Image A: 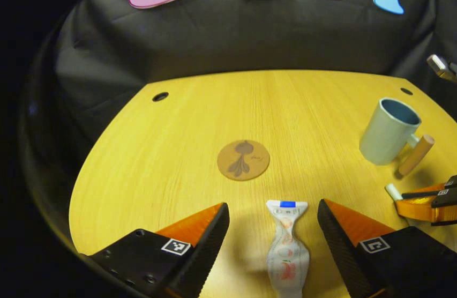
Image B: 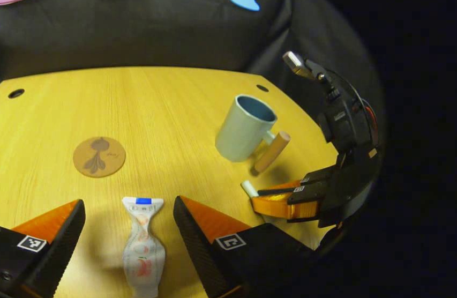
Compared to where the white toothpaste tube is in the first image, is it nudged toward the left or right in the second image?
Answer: Left.
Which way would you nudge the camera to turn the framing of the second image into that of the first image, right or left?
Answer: Left.
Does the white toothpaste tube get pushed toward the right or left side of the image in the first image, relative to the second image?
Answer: Right.
